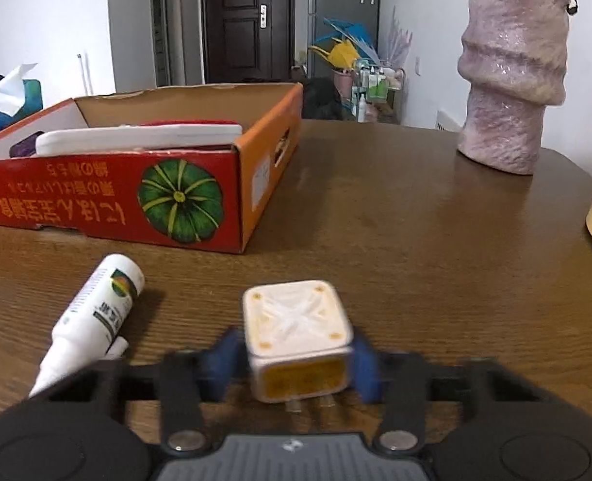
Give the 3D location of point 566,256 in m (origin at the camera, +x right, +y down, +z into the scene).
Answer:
(0.220, 0.011, 0.234)

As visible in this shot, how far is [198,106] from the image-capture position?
40.1 centimetres

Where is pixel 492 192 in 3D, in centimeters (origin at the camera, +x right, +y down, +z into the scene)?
(19.6, -4.8, 32.1)

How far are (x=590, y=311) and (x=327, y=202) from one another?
0.22 metres

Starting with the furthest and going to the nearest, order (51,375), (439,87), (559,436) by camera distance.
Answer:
(439,87)
(51,375)
(559,436)

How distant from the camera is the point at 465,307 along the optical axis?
19.2cm

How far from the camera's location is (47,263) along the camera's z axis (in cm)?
22.0

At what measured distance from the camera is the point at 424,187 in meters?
0.32

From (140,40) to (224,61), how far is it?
67.58 inches

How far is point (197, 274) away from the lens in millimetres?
214

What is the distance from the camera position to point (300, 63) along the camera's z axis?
408.0 centimetres

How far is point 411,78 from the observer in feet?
5.39

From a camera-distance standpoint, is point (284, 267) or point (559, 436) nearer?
point (559, 436)

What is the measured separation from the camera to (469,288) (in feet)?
0.68

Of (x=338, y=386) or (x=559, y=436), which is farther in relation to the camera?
(x=338, y=386)

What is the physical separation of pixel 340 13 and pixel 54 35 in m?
2.28

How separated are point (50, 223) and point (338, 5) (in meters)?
2.85
